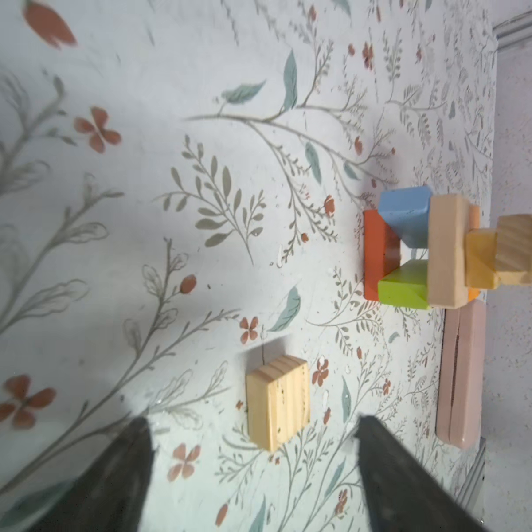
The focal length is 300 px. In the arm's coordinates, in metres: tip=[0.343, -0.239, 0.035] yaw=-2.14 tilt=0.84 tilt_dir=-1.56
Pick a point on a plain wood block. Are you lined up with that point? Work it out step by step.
Plain wood block: at (276, 400)
Spot straight below the gripper: (194, 396)
Gap right in the picture ≈ 0.034 m
Gap up in the picture ≈ -0.008 m
Picture right, in the arm's axes = (cos(yaw), sin(yaw)) = (cos(-2.14), sin(-2.14)) = (-0.539, -0.842)
Picture up, in the arm's axes = (-sin(yaw), cos(yaw)) = (0.842, -0.539)
Move = gap right * picture right + gap up * picture up = 0.034 * (-0.539, -0.842) + (-0.008) * (0.842, -0.539) = (-0.025, -0.024) m
Target = tip + move = (0.343, -0.239) + (-0.025, -0.024) = (0.318, -0.263) m
Length of the move = sqrt((-0.025)^2 + (-0.024)^2) = 0.035 m
Lined up (within 0.02 m)? 0.035 >= 0.02, so no
